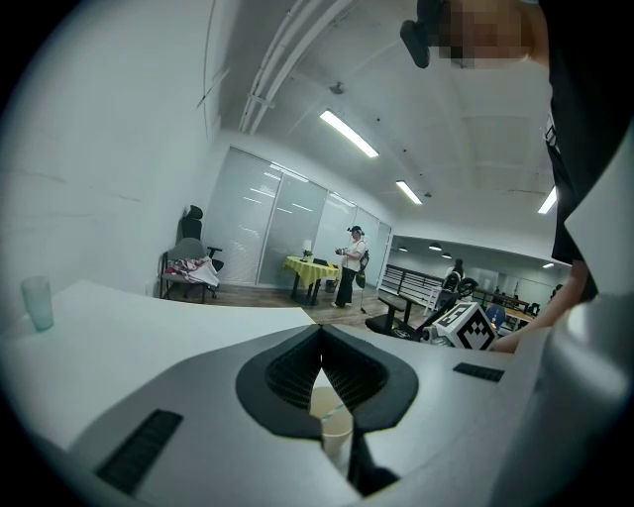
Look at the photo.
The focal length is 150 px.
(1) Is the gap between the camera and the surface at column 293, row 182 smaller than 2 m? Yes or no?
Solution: No.
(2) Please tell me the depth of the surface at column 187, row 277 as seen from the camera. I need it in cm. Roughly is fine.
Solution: It's roughly 116 cm from the lens.
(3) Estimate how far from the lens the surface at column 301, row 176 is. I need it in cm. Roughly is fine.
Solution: Somewhere near 273 cm.
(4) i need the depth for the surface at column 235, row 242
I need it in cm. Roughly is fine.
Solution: The surface at column 235, row 242 sits about 231 cm away.
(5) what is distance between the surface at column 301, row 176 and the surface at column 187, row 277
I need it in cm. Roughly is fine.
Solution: Estimated: 252 cm.
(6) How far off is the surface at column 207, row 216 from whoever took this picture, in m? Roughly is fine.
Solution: It's about 1.99 m away.
